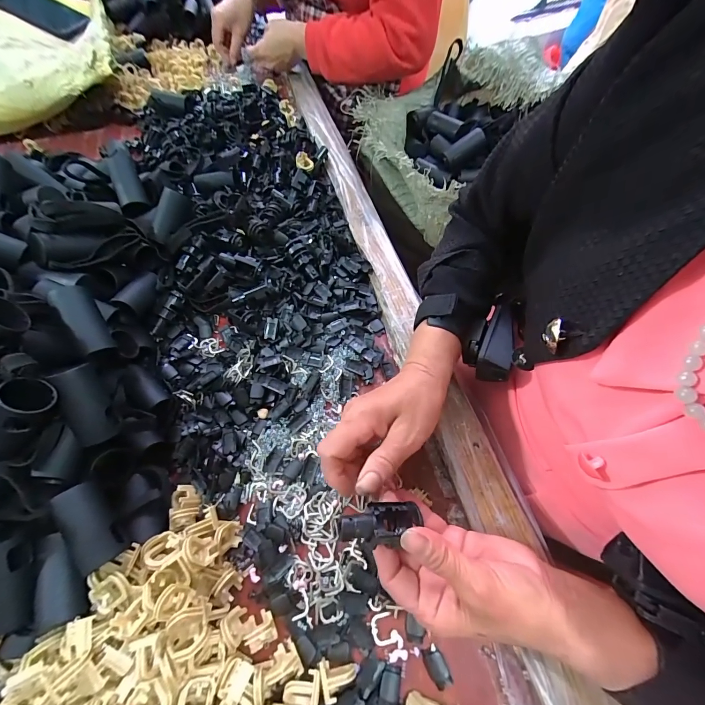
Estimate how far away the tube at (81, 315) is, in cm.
28.1
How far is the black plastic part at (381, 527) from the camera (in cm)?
21.6
